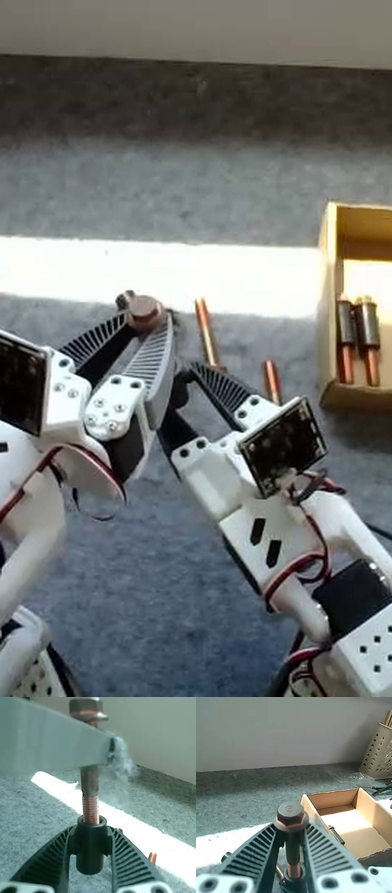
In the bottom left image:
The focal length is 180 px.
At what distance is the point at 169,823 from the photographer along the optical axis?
0.307 m

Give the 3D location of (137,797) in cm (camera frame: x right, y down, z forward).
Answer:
(7.9, 0.5, 36.5)

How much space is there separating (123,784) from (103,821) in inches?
11.59

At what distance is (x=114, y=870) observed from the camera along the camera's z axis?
0.087 meters

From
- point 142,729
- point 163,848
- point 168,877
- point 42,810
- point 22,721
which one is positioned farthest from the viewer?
point 142,729

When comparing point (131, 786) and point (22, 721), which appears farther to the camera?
point (131, 786)

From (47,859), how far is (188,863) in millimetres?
221

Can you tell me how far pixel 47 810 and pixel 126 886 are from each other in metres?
0.258

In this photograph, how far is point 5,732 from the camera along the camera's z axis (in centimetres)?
4.0

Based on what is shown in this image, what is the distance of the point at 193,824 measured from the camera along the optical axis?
1.018ft

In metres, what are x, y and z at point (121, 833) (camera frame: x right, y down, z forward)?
(0.015, 0.024, 0.115)

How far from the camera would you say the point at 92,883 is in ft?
0.701

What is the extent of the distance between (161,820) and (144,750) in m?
0.225

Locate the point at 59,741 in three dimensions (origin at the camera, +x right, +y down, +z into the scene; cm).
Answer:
(-1.1, -1.6, 5.5)

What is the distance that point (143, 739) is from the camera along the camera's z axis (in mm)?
463

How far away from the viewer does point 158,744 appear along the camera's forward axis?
44.4 cm

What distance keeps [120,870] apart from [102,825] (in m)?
0.031

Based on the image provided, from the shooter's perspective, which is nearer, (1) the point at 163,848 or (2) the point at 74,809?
(1) the point at 163,848

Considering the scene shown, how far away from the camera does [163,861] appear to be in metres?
0.244

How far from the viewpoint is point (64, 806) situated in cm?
32.7

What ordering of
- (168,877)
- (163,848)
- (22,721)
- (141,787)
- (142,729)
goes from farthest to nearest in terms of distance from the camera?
(142,729) → (141,787) → (163,848) → (168,877) → (22,721)

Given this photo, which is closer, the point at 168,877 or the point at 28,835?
the point at 168,877

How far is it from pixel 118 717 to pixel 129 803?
255 mm
